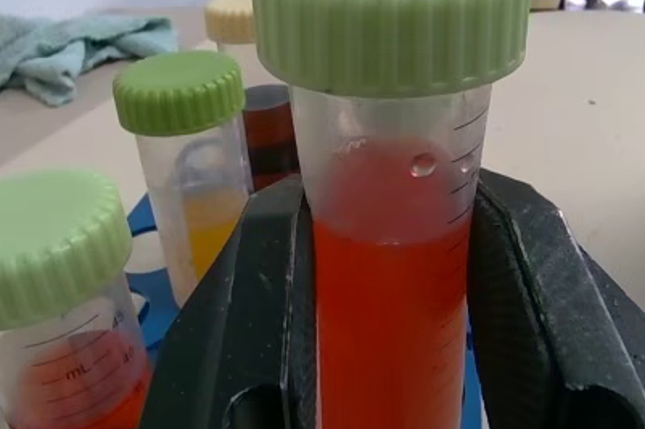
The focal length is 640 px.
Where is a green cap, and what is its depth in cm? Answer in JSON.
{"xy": [365, 13], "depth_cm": 6.3}
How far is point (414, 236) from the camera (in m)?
0.079
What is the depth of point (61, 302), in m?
0.105
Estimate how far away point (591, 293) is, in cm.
6.6
